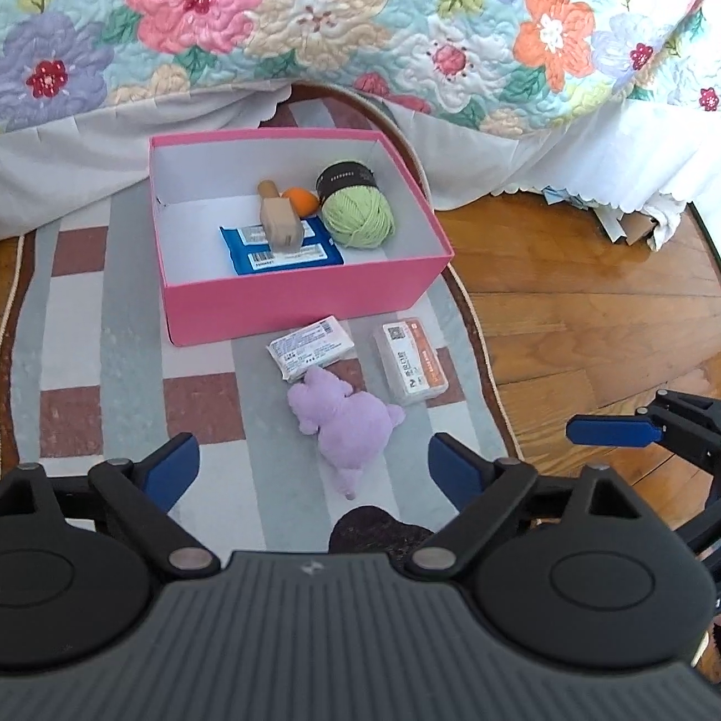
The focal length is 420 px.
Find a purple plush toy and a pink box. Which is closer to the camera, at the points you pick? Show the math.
Purple plush toy: at (353, 426), depth ≈ 37.2 cm
Pink box: at (205, 176), depth ≈ 46.2 cm
Depths: 37.2 < 46.2
Closer to the camera: purple plush toy
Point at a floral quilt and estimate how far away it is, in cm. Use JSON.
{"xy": [510, 69], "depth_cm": 36.4}
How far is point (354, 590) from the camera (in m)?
0.051
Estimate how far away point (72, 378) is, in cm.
36.1
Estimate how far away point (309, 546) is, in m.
0.346
